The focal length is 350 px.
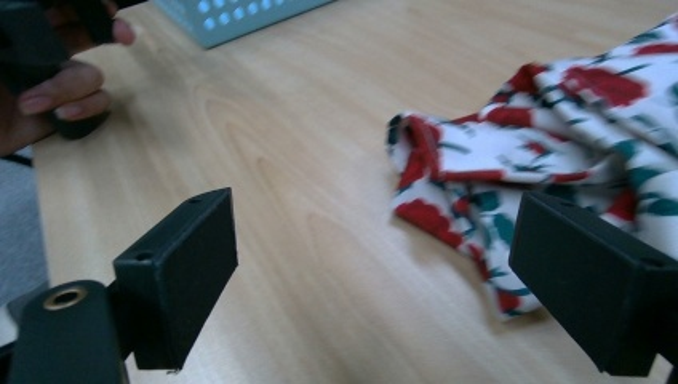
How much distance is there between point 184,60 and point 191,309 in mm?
314

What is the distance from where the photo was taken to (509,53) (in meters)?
0.281

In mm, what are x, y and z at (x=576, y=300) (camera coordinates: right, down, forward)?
(51, 23, 74)

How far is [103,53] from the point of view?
0.351 meters

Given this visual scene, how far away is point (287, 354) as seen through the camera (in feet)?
0.464

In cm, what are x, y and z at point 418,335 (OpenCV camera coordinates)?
(3.3, 5.9, 14.2)

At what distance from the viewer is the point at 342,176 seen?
0.676 feet

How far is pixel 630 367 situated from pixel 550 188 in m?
0.106

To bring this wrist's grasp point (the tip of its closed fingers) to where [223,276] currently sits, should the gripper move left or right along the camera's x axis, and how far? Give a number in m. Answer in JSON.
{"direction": "left", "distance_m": 0.037}

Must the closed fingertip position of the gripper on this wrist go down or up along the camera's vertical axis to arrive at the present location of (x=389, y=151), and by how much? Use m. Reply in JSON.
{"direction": "up", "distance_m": 0.030}

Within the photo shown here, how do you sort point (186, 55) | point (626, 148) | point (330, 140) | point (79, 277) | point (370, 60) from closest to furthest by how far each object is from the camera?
1. point (626, 148)
2. point (79, 277)
3. point (330, 140)
4. point (370, 60)
5. point (186, 55)

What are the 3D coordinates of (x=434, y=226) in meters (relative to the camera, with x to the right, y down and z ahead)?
(0.047, 0.017, 0.169)

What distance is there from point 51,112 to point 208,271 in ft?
0.809

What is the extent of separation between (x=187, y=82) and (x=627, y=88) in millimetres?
301

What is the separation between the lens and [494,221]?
0.151m

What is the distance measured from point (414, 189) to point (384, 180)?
2.8 cm

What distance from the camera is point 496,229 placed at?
0.490ft

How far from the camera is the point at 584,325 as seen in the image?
0.237ft

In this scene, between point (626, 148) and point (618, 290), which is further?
point (626, 148)

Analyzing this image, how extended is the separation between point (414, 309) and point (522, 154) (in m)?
0.084

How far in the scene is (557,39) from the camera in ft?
0.951

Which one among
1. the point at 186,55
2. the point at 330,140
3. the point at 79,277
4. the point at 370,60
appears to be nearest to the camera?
the point at 79,277

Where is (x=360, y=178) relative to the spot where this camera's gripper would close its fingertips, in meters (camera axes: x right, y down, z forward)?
(0.004, -0.014, 0.091)

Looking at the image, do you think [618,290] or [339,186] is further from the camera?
[339,186]

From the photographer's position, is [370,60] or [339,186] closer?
[339,186]

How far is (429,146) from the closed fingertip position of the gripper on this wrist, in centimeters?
6.1

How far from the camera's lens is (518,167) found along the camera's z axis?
15.0cm
